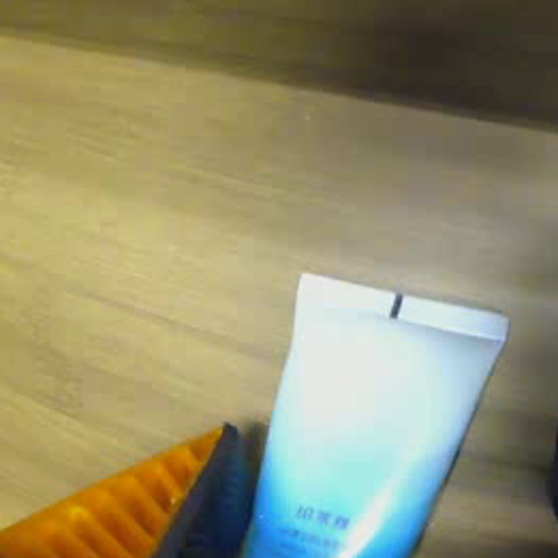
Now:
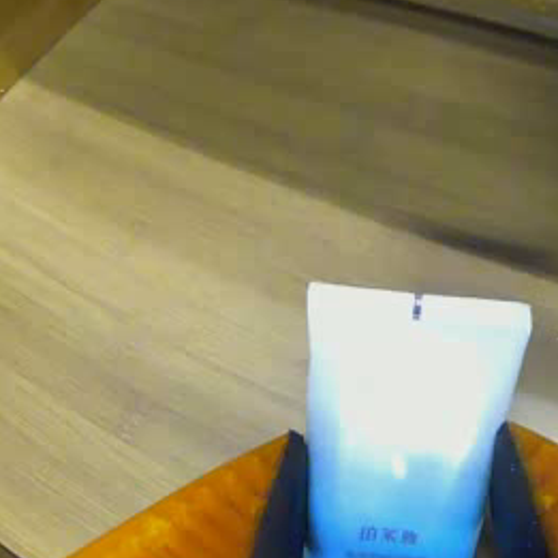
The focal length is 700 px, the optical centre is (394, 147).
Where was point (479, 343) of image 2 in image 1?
[391, 317]
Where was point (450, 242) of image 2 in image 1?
[375, 93]
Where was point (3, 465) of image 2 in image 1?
out of view
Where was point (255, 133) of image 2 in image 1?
[121, 9]
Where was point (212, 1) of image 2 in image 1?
out of view
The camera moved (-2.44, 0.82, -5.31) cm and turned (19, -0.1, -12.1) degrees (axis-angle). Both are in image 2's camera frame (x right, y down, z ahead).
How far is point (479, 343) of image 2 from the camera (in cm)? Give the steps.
Same point in image 1: (391, 317)
Lens distortion: too large to triangulate
Estimated depth ≈ 12.6 cm
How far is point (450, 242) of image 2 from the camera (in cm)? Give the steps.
Same point in image 1: (375, 93)
Lens distortion: too large to triangulate
Estimated depth ≈ 22.0 cm
